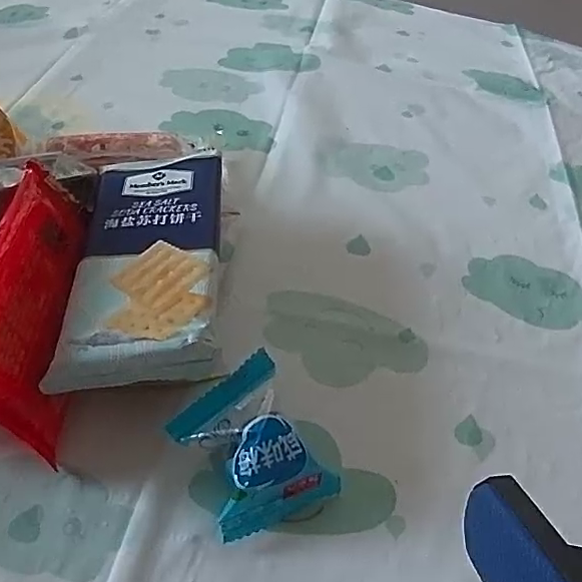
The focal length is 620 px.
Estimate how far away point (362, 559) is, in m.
0.186
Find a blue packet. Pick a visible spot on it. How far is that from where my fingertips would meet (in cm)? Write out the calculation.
Where the fingertips would meet: at (209, 468), depth ≈ 12.9 cm
Blue packet: at (270, 471), depth ≈ 18.7 cm
Ahead = object depth - fingertip depth = 18.7 - 12.9 = 5.8 cm
Right of the fingertips ≈ 2.0 cm
Down from the fingertips ≈ 1.8 cm
Distance = sqrt(ahead^2 + right^2 + down^2) = sqrt(5.8^2 + 2.0^2 + 1.8^2) = 6.4 cm
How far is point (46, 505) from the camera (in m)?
0.200
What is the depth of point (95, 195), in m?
0.264
